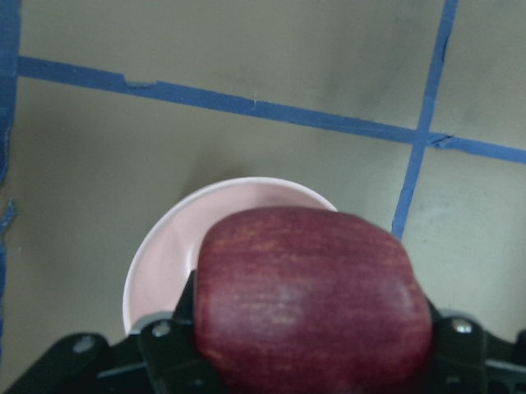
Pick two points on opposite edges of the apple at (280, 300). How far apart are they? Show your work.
Physical size ~ 7.0 cm
Edges: (195, 300), (426, 300)
Size in pixels = 426 - 195 = 231 px
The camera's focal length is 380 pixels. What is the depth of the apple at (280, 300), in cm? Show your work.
Distance from the camera = focal length * physical size / size in pixels = 380 * 7.0 / 231 = 11.5 cm
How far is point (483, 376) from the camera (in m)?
0.09
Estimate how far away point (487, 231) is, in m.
0.29
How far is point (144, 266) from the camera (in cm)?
18.7
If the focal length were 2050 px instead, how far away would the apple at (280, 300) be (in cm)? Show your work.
Distance from the camera = focal length * physical size / size in pixels = 2050 * 7.0 / 231 = 62.1 cm
